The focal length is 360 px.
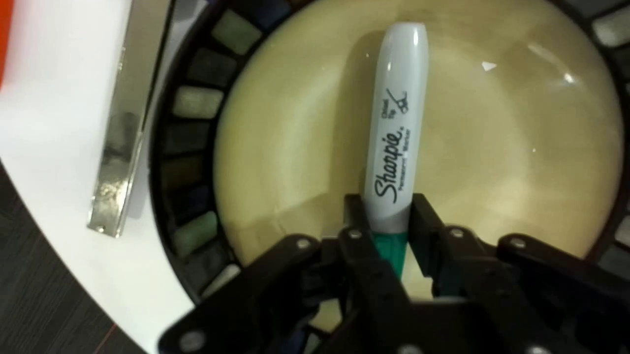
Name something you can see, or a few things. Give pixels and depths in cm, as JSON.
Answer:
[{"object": "marker", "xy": [396, 128], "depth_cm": 14.1}, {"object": "bowl", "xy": [467, 147], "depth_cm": 16.4}]

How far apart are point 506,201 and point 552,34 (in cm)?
7.5

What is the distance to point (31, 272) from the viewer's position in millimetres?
1114

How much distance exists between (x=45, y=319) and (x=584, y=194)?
59.30 inches

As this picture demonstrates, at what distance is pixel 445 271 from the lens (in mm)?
116

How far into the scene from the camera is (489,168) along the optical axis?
16.7 cm

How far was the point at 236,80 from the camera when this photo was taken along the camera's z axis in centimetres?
13.3

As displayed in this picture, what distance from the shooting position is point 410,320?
7.8cm

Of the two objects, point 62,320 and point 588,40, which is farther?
point 62,320

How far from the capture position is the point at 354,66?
147 millimetres

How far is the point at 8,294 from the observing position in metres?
1.150

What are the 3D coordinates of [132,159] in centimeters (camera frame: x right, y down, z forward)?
(-8.9, -0.9, 17.3)

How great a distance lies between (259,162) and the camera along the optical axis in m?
0.156

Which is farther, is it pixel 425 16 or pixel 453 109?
pixel 453 109

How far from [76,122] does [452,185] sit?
0.618 ft

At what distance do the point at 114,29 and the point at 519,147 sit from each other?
0.191 metres

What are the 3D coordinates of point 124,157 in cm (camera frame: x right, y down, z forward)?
(-9.3, -1.0, 17.3)

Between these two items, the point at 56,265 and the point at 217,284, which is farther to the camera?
the point at 56,265
